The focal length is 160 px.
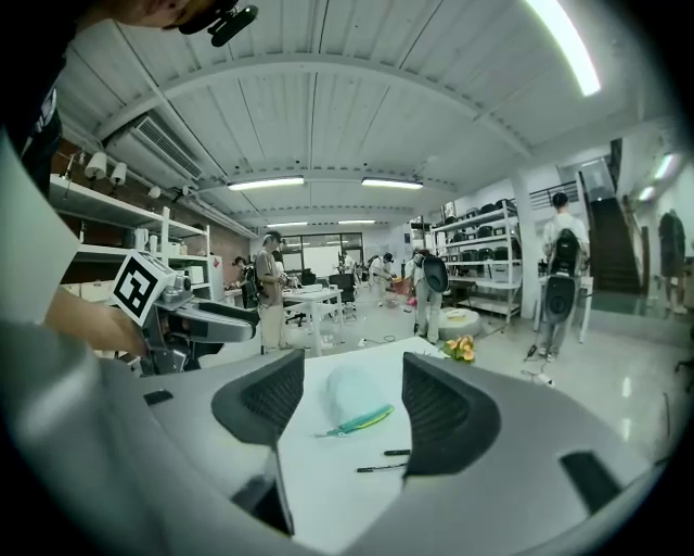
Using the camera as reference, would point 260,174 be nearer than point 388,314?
Yes

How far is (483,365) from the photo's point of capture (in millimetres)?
1320

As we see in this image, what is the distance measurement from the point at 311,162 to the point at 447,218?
3049mm

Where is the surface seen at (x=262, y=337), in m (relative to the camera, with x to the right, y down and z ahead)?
(-1.035, 0.733, 1.779)

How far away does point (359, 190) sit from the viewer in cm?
354.7

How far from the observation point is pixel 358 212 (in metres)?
4.549

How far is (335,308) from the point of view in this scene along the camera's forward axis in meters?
2.173

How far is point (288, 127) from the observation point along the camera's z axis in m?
1.551

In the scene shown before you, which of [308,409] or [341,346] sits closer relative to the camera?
[308,409]

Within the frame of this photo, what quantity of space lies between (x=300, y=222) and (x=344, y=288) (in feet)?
8.627

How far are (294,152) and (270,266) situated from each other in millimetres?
1749

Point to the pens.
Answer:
[365, 469]

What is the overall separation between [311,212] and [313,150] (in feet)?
7.718

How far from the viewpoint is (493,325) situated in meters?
2.042

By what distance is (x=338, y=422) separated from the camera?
0.990 feet

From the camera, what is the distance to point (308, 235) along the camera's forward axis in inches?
184.16

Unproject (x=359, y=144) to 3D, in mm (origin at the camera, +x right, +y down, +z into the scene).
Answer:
(146, -1902, 2026)

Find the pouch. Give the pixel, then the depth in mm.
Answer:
[354,397], 354 mm

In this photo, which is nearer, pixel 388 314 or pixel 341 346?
pixel 341 346
